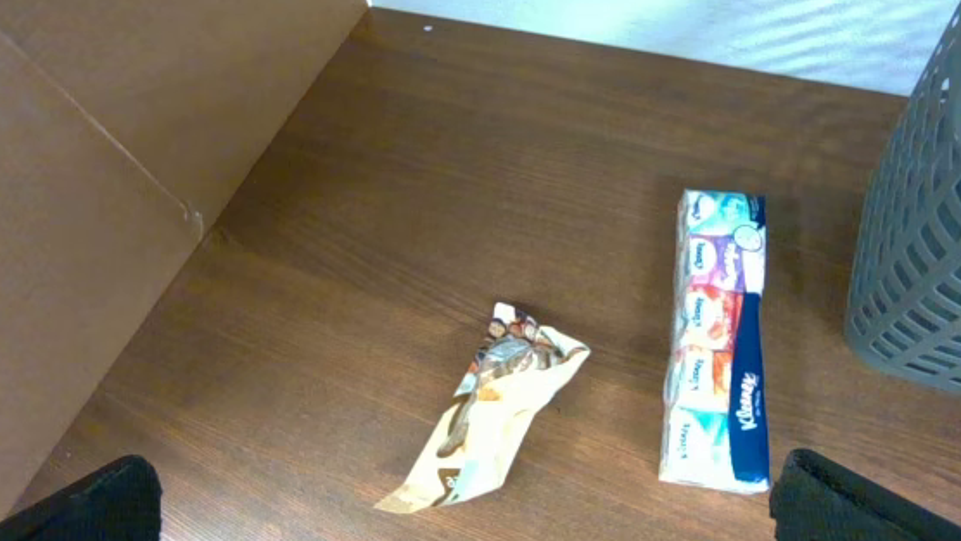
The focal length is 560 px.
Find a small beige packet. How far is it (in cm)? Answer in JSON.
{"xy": [529, 358], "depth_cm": 48.0}
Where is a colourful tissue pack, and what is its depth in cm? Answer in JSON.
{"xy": [718, 427], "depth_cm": 43.1}
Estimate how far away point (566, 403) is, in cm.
51.6
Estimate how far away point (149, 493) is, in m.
0.095
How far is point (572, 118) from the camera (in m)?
0.671
